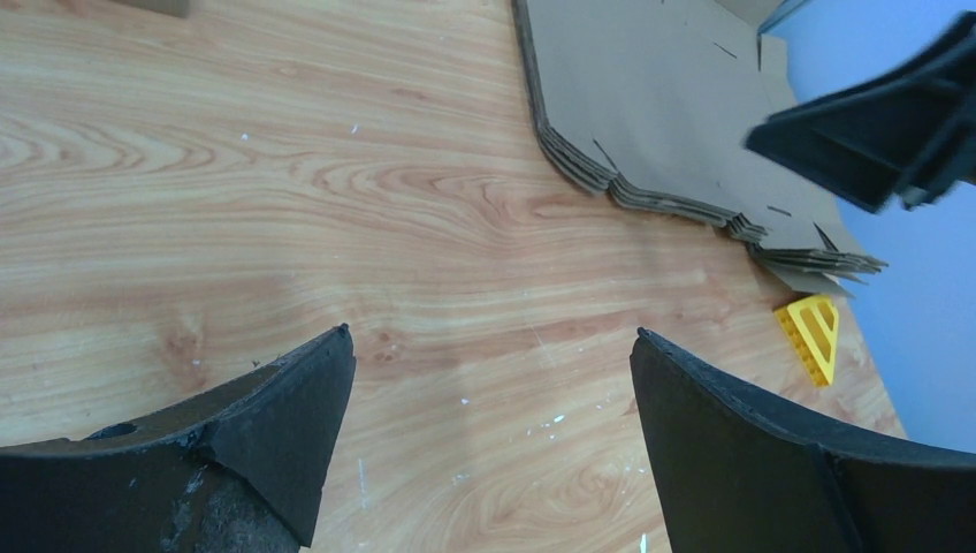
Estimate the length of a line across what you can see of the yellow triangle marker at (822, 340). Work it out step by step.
Real size ≈ 8.2 cm
Edge pixels: (799, 300), (835, 363)
Size in pixels = √((835 - 799)² + (363 - 300)²) = 73 px
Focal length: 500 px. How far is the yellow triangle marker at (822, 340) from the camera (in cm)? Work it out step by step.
Distance = focal length × real size / size in pixels = 500 × 8.2 / 73 = 56.2 cm
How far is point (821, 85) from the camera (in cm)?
75.0
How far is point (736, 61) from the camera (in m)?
0.70
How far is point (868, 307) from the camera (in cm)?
70.6
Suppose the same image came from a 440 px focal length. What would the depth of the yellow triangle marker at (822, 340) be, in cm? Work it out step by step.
Distance = focal length × real size / size in pixels = 440 × 8.2 / 73 = 49.4 cm
